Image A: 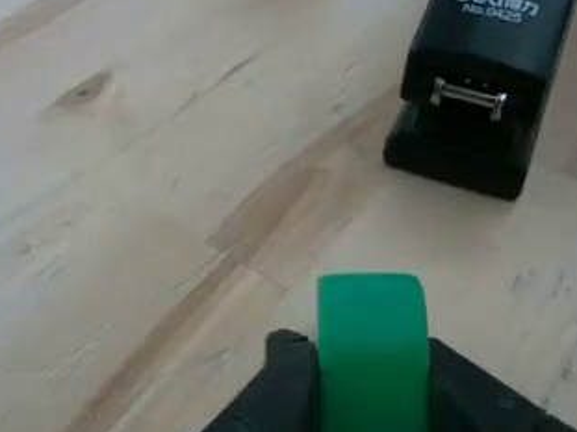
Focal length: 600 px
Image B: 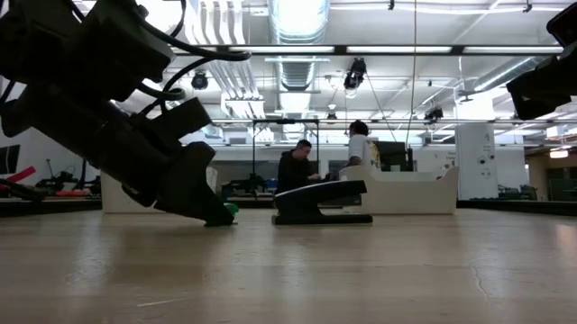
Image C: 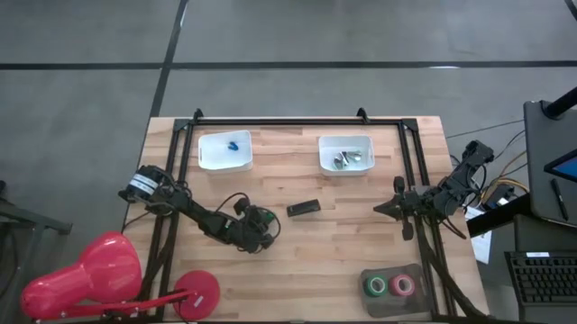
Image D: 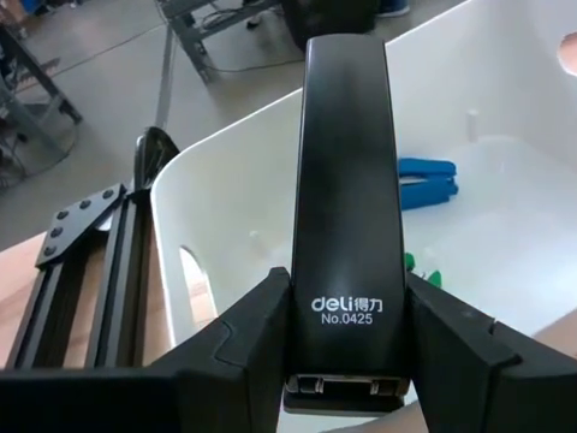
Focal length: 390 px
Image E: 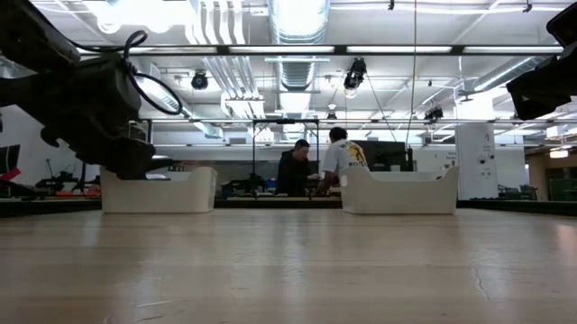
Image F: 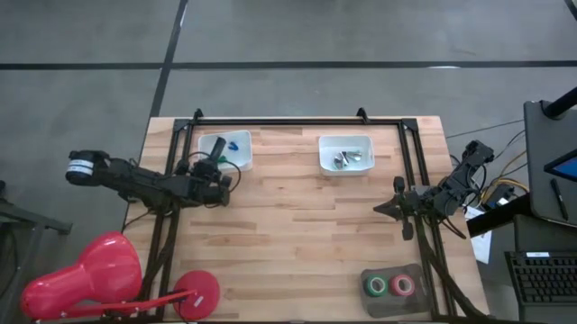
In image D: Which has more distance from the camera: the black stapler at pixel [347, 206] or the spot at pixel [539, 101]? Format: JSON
{"answer": "spot at pixel [539, 101]"}
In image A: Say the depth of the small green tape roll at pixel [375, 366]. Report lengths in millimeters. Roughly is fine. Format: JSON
{"answer_mm": 93}
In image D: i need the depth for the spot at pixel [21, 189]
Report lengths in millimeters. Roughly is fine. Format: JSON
{"answer_mm": 2563}
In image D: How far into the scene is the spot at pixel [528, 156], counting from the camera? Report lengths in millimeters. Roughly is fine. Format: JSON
{"answer_mm": 223}
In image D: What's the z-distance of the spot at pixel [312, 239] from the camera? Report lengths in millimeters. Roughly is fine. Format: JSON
{"answer_mm": 101}
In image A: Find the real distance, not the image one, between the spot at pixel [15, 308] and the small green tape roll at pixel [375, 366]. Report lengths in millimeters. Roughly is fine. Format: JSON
{"answer_mm": 81}
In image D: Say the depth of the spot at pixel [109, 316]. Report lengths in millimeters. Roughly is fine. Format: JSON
{"answer_mm": 254}
